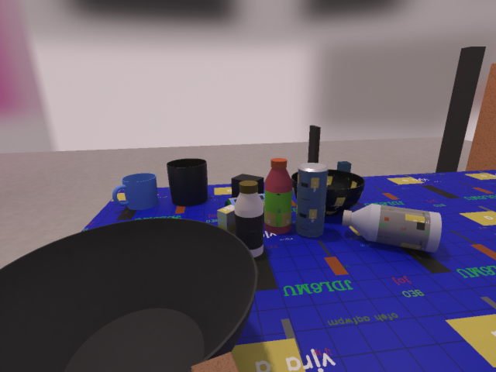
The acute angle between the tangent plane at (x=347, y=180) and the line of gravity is 10°.
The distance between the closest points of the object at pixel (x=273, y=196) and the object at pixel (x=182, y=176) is 7 in.
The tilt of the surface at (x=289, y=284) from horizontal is 0°.
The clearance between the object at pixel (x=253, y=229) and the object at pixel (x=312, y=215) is 3 in.
